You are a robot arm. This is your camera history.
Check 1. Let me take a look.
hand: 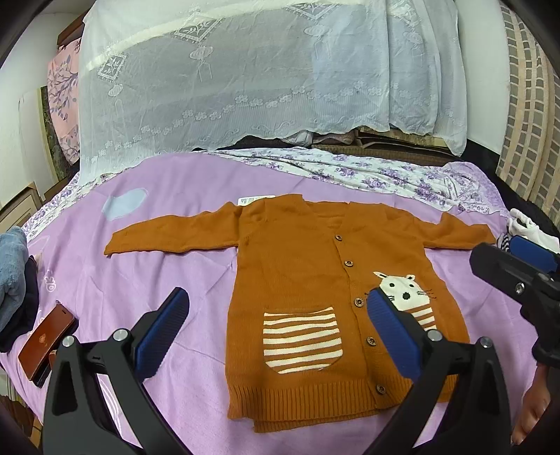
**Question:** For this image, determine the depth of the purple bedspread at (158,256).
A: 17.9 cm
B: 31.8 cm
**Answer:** B

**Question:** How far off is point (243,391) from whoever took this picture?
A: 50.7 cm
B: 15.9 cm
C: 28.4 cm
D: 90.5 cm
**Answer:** B

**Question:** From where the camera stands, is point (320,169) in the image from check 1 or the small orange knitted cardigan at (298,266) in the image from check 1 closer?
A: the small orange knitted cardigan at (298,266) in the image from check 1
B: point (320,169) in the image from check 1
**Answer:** A

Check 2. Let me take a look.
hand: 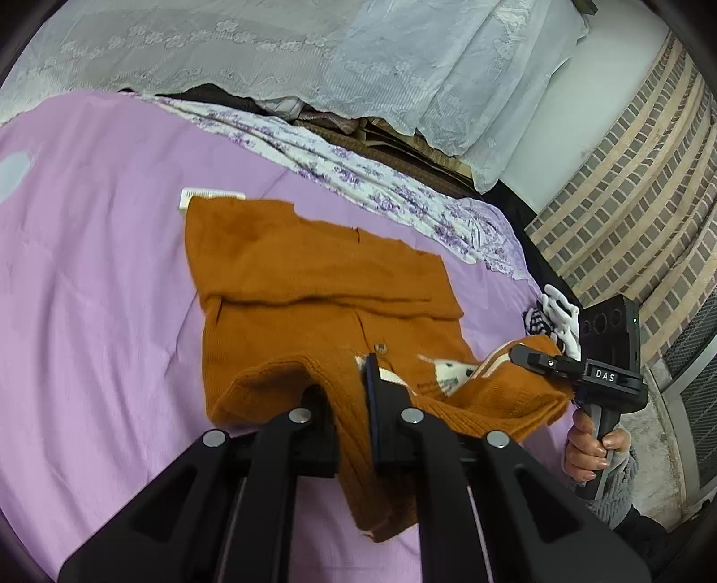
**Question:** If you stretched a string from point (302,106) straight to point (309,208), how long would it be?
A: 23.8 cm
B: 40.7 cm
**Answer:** B

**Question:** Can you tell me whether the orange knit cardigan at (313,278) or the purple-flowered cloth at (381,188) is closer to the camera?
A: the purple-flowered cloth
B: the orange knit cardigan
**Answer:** B

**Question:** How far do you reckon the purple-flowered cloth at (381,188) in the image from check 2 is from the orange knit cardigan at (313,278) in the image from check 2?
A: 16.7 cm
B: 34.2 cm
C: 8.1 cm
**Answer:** B

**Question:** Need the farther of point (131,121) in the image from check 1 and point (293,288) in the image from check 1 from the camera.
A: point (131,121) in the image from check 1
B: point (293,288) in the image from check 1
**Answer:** A

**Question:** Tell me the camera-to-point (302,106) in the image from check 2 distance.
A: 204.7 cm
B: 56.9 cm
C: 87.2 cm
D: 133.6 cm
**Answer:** B

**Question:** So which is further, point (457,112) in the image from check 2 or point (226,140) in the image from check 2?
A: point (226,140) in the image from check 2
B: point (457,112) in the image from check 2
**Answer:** B

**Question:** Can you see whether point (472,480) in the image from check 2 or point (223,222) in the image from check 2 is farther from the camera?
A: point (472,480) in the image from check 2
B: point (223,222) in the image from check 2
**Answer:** B

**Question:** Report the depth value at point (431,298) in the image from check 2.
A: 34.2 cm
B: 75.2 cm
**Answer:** A

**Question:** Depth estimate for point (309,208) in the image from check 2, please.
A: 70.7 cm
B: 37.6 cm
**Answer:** B

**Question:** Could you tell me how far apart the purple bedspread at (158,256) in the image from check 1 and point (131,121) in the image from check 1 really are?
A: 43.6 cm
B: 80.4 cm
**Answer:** B

